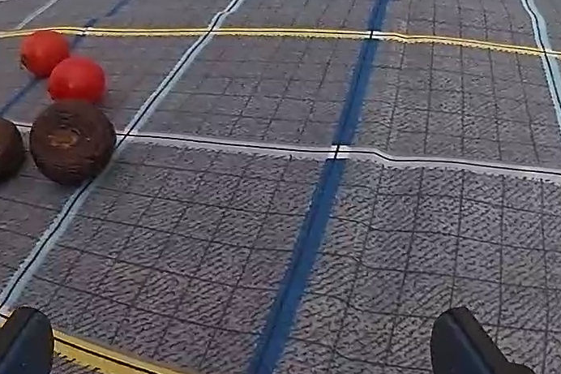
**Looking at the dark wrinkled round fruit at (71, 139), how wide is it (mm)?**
38 mm.

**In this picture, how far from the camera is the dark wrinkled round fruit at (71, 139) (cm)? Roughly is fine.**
21 cm.

